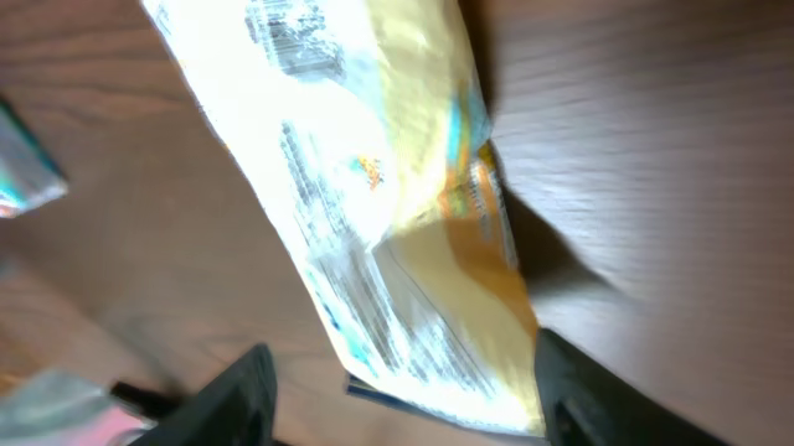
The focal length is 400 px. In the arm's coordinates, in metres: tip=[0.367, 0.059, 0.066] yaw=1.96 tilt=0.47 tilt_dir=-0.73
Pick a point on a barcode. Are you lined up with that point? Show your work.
Barcode: pixel (285, 22)
Where the gripper would land: (452, 256)
Gap right in the picture ~ -0.051 m
Gap up in the picture ~ 0.064 m
Picture right, in the arm's axes = (cos(yaw), sin(yaw)) = (cos(1.96), sin(1.96)) = (-0.379, 0.925)
Picture up, in the arm's axes = (-sin(yaw), cos(yaw)) = (-0.925, -0.379)
Move = gap right * picture right + gap up * picture up = -0.051 * (-0.379, 0.925) + 0.064 * (-0.925, -0.379) = (-0.040, -0.071) m
Goal = tip + move = (0.367, 0.059) + (-0.040, -0.071) = (0.327, -0.012) m
Length of the move = sqrt((-0.040)**2 + (-0.071)**2) = 0.081 m
Lined up (within 0.02 m)? 0.081 >= 0.02, so no
